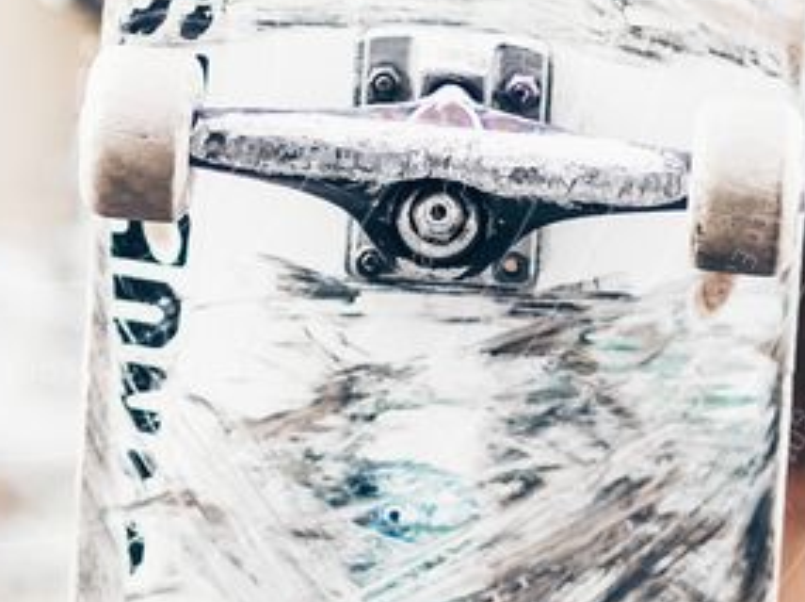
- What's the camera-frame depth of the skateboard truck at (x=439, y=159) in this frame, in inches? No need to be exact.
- About 49 in from the camera.
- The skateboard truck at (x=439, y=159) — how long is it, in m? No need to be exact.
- Approximately 0.23 m.
